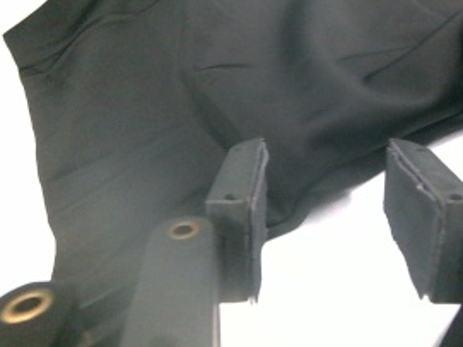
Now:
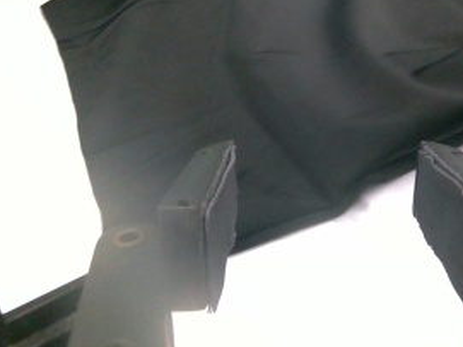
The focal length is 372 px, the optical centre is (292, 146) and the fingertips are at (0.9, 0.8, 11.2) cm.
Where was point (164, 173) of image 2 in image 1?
[120, 196]
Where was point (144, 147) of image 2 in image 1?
[101, 171]
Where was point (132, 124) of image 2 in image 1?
[89, 148]
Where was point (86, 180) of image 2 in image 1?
[42, 208]
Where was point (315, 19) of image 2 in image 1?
[270, 28]
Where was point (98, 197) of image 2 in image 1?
[53, 224]
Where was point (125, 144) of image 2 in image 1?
[82, 168]
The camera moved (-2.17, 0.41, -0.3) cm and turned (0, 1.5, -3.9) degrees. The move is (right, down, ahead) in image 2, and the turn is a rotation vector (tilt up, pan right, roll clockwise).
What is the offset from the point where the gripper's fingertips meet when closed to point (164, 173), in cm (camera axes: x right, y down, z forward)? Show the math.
Same point in image 1: (120, 196)
Lens distortion: small
Without the rotation = (120, 196) rotated by (0, -1.5, 3.9) degrees = (105, 184)
Parallax in x = 105 - 164 = -59 px
Pixels from centre = 105 - 292 = -187 px
Depth = (focal length · move right - pixels from centre · move ahead) / parallax = (372 · (-2.17) - (-187) · (-0.3)) / (-59) = (-807.24 - 56.1) / (-59) = -863.34 / (-59) = 14.6 cm
Right of the camera = (x - centre x) · depth / focal length = (164 - 292) · 14.6 / 372 = -5.0 cm
Down from the camera = (y - centre y) · depth / focal length = (173 - 146) · 14.6 / 372 = 1.1 cm
Offset = (right, down, depth) - fingertips = (-5.0, 1.1, 14.6) - (0.9, 0.8, 11.2) = (-5.9, 0.3, 3.4) cm
Between the fingers? no
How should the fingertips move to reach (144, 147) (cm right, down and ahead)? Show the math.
Same point in image 1: (101, 171)
Lens distortion: small
Without the rotation = (101, 171) rotated by (0, -1.5, 3.9) degrees = (87, 158)
Parallax in x = 87 - 144 = -57 px
Pixels from centre = 87 - 292 = -205 px
Depth = (focal length · move right - pixels from centre · move ahead) / parallax = (372 · (-2.17) - (-205) · (-0.3)) / (-57) = (-807.24 - 61.5) / (-57) = -868.74 / (-57) = 15.2 cm
Right of the camera = (x - centre x) · depth / focal length = (144 - 292) · 15.2 / 372 = -6.0 cm
Down from the camera = (y - centre y) · depth / focal length = (147 - 146) · 15.2 / 372 = 0.0 cm
Offset = (right, down, depth) - fingertips = (-6.0, 0.0, 15.2) - (0.9, 0.8, 11.2) = (-6.9, -0.8, 4.0) cm
Between the fingers? no
